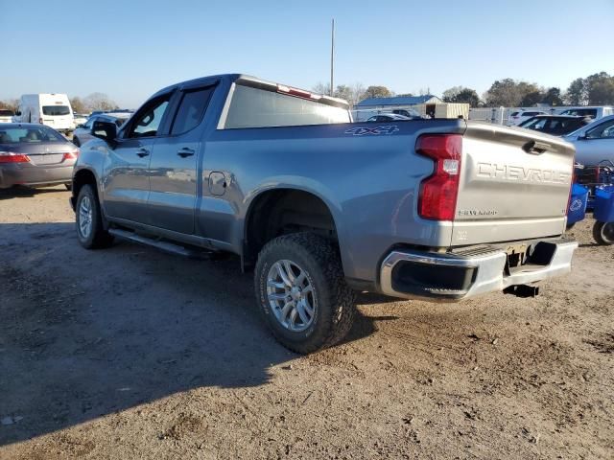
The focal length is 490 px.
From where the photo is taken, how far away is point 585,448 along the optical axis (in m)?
2.52

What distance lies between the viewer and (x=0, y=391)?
305 centimetres

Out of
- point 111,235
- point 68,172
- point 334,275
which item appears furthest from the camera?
point 68,172

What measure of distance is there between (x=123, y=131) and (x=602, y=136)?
940 centimetres

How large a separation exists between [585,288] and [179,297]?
4.11m

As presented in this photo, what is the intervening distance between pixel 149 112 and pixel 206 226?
189cm

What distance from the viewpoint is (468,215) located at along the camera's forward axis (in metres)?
2.92

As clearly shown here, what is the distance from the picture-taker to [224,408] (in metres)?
2.88

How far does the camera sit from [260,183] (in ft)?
12.1

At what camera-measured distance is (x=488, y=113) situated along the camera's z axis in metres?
32.6

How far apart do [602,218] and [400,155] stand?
5308mm

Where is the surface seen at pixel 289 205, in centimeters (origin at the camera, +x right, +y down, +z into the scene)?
(-14, -20, 399)

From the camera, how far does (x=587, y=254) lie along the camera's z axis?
6.49 metres

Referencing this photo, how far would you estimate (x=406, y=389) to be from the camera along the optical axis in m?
3.09

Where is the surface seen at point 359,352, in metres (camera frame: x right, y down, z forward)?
(0.39, 0.90, 3.61)

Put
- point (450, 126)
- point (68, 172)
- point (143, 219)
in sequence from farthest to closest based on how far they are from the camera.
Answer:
point (68, 172), point (143, 219), point (450, 126)

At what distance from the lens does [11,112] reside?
134 feet

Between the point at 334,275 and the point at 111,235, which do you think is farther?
the point at 111,235

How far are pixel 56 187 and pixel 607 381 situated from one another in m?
12.4

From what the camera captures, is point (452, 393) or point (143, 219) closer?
point (452, 393)

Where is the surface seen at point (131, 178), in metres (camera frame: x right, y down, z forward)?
(-1.90, -0.56, 5.32)

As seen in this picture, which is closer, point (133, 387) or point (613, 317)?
point (133, 387)

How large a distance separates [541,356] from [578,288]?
191 centimetres
